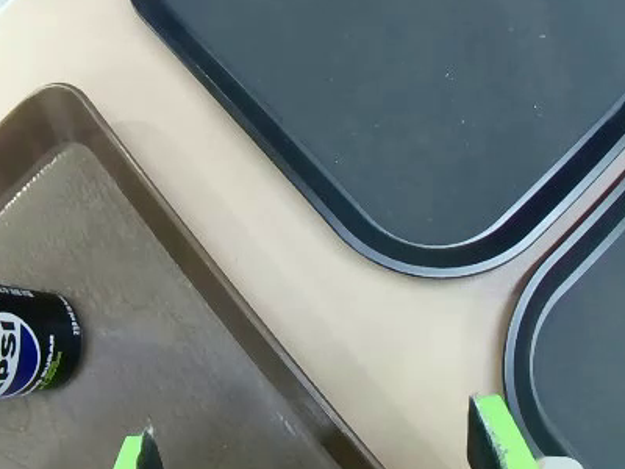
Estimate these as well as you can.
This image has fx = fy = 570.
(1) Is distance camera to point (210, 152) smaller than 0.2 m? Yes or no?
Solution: No.
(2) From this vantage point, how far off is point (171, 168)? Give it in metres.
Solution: 0.262 m.
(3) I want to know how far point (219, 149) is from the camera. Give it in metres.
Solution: 0.260 m.
